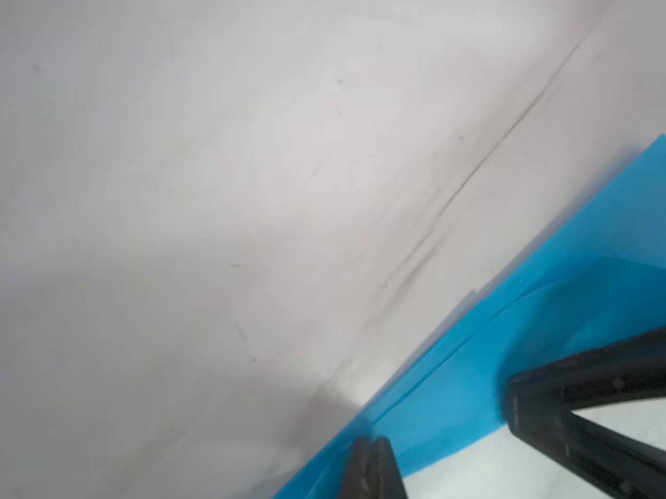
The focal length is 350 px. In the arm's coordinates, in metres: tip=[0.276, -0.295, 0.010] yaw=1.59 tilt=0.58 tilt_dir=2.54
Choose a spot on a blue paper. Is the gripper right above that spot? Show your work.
Blue paper: at (545, 303)
Where the gripper would land: (362, 455)
Gap right in the picture ~ 0.065 m
Gap up in the picture ~ 0.037 m
Picture right, in the arm's axes = (cos(yaw), sin(yaw)) = (cos(1.59), sin(1.59)) = (-0.019, 1.000)
Picture up, in the arm's axes = (-sin(yaw), cos(yaw)) = (-1.000, -0.019)
Move = gap right * picture right + gap up * picture up = 0.065 * (-0.019, 1.000) + 0.037 * (-1.000, -0.019) = (-0.038, 0.064) m
New position = tip + move = (0.276, -0.295) + (-0.038, 0.064) = (0.238, -0.231) m
Distance to move = sqrt((-0.038)**2 + 0.064**2) = 0.074 m
Lined up (within 0.02 m)? 0.074 >= 0.02, so no
